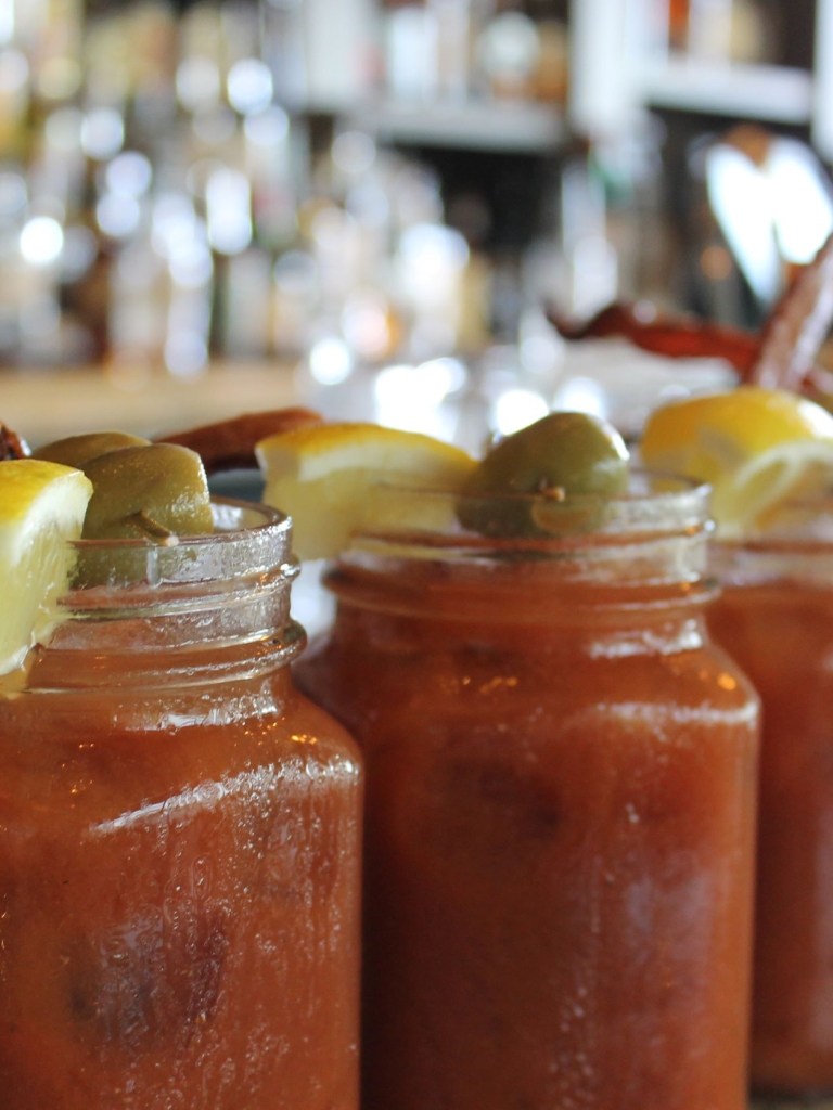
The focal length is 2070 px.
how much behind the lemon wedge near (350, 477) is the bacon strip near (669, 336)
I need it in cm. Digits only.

10.5

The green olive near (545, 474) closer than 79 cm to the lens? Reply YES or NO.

YES

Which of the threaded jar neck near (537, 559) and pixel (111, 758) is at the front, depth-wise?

pixel (111, 758)

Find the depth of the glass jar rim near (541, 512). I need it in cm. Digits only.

37.2

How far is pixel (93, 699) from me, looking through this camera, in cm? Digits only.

32.6

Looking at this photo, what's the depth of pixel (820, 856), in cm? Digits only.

44.2

